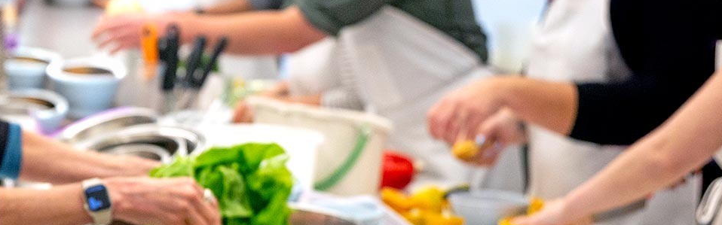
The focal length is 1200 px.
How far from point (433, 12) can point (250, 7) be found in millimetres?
1456

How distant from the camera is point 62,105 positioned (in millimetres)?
2772

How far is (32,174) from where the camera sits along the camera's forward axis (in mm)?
1899

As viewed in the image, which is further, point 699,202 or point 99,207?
point 699,202

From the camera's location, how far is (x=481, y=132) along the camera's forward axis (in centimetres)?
253

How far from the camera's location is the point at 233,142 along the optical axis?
2199mm

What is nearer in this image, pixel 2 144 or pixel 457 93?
pixel 2 144

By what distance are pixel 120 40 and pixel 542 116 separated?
1.15 meters

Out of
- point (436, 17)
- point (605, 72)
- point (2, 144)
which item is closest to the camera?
point (2, 144)

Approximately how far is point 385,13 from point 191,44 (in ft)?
1.77

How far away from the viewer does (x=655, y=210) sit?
8.26 ft

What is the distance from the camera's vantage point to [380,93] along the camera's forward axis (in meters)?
3.25

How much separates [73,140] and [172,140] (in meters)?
0.19

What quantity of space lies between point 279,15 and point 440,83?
1.53 feet

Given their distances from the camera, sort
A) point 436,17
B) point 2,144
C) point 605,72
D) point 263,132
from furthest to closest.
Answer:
point 436,17 → point 605,72 → point 263,132 → point 2,144

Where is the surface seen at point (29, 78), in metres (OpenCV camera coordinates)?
(-0.92, -0.09, 3.25)

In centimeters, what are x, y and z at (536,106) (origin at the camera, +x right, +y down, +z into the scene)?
(35, -1, 249)

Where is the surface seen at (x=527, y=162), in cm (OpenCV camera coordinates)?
(40, 12, 301)

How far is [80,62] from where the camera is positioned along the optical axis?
3179 millimetres

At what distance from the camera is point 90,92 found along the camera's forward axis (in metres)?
2.96

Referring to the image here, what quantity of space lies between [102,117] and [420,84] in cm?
115

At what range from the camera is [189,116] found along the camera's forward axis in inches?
102

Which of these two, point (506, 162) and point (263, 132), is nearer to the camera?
point (263, 132)
